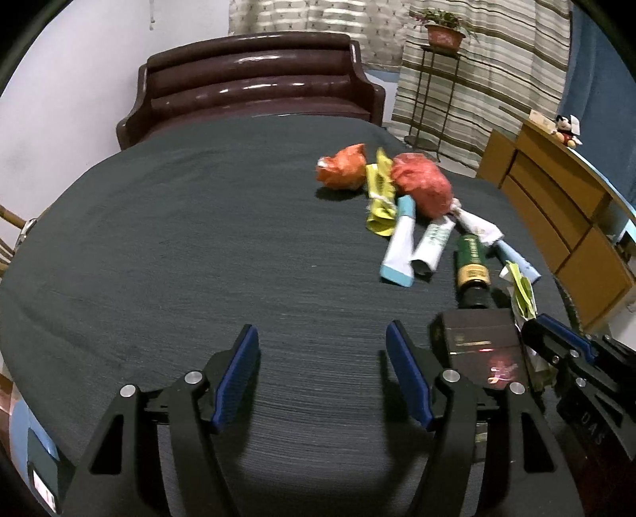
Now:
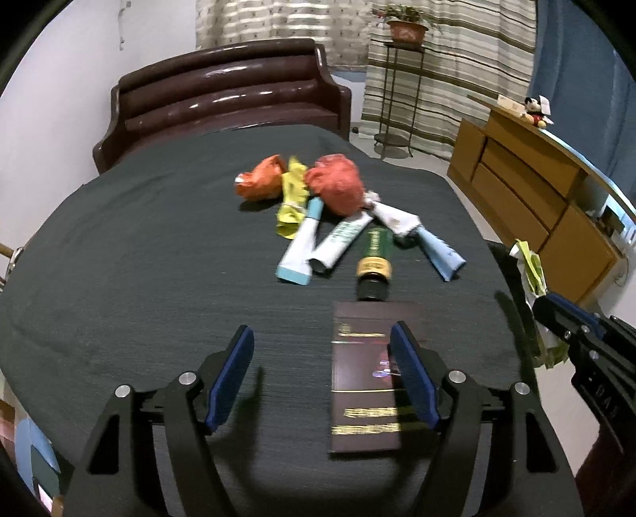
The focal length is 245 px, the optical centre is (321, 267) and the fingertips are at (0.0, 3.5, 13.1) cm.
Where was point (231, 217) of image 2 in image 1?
[309, 204]
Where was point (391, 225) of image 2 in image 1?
[477, 233]
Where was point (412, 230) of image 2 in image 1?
[496, 240]
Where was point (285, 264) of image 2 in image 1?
[388, 263]
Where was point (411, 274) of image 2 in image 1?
[497, 284]
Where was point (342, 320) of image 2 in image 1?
[456, 329]
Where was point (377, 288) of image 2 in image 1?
[483, 295]
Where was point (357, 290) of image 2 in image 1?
[460, 296]
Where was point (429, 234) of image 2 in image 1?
[508, 247]
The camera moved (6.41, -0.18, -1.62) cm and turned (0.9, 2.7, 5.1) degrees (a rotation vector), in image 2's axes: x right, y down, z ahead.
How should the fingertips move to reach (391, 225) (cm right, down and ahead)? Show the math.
In image 1: (477, 233)
Lens distortion: too large to triangulate
Depth ~ 20.6 cm
Right of the camera ~ 6.2 cm
Down from the camera ~ -3.7 cm
Offset = (right, down, depth) - fingertips = (6.2, -3.7, 20.6) - (0.0, 3.5, 13.1) = (6.2, -7.2, 7.5) cm
Would closing now pinch that exact spot? no
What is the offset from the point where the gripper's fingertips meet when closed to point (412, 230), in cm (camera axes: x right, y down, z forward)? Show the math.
In image 1: (496, 240)
Lens distortion: too large to triangulate
Depth ~ 19.8 cm
Right of the camera ~ 7.8 cm
Down from the camera ~ -3.2 cm
Offset = (right, down, depth) - fingertips = (7.8, -3.2, 19.8) - (0.0, 3.5, 13.1) = (7.8, -6.7, 6.7) cm
Would closing now pinch that exact spot? no
